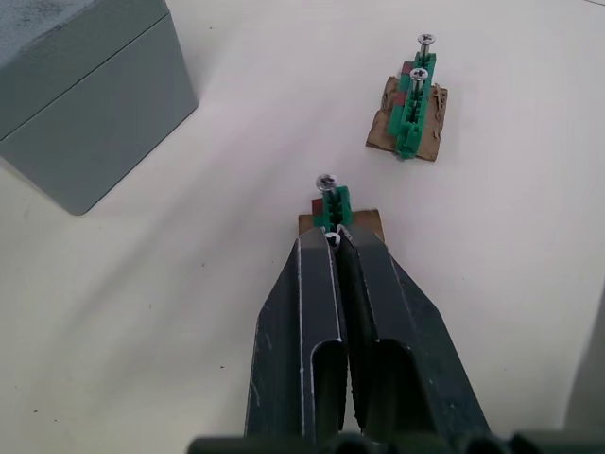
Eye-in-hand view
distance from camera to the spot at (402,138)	14.0 cm
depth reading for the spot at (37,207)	14.4 cm
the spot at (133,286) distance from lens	12.6 cm
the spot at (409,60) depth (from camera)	17.4 cm
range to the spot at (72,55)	11.0 cm
